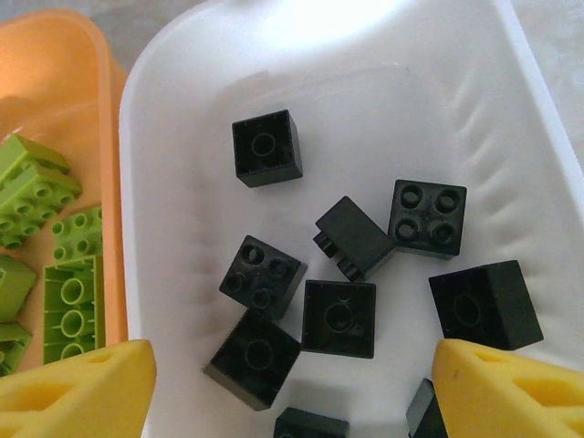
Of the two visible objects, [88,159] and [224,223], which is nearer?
[224,223]

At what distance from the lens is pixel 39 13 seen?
0.188m

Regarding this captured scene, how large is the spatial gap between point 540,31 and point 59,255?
0.300m

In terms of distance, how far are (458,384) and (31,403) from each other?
9.0 cm

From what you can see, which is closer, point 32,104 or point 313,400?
point 313,400

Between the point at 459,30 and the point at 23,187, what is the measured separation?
0.239m

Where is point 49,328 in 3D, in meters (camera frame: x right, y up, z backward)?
(-0.122, -0.053, -0.179)

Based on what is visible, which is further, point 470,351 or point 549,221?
point 549,221

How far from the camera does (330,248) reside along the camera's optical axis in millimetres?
165

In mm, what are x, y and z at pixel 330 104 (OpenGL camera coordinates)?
(22, 67, -204)

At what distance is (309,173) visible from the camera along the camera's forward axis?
199 millimetres

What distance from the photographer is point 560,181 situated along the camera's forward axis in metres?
0.114

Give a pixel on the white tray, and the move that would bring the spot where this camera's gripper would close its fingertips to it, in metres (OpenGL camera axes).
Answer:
[173, 164], offset (-0.061, 0.065, -0.091)

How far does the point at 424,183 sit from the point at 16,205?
0.225 meters

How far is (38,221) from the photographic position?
228mm

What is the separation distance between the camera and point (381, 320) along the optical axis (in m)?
0.175

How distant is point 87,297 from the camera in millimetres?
179

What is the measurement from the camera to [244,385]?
160mm
